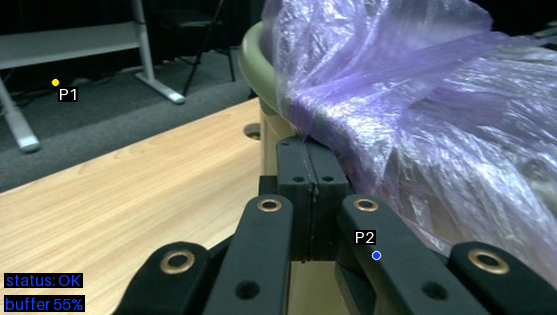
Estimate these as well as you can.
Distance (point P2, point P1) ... 2.16 metres.
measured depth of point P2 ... 0.06 metres.
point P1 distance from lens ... 1.69 metres.
